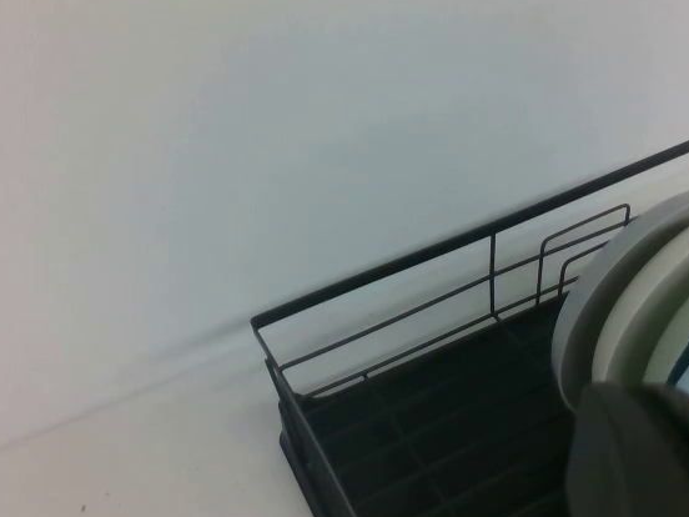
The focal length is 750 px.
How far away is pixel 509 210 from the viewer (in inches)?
26.85

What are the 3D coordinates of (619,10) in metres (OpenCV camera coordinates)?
(0.212, -0.191, 0.584)

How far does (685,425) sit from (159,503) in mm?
529

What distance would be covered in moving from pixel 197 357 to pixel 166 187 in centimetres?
18.0

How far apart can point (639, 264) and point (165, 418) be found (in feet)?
1.280

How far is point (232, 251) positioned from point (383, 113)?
0.519 feet

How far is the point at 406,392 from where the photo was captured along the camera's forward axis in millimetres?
593

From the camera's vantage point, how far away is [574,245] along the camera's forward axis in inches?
27.08

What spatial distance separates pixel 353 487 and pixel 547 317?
0.708ft

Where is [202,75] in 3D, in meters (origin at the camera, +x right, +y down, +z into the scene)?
(-0.091, -0.118, 0.486)

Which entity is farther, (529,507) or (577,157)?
(577,157)

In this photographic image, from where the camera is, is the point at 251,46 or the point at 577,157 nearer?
the point at 251,46

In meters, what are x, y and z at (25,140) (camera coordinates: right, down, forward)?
(-0.197, -0.073, 0.469)

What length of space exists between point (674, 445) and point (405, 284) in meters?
0.602

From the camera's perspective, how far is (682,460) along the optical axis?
0.087m

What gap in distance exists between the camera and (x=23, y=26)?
1.395ft

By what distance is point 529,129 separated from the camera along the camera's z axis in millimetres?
628

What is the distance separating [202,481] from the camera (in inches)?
22.67

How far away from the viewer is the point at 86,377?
0.613 meters

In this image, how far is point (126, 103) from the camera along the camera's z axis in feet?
1.570

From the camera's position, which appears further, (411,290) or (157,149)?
(411,290)
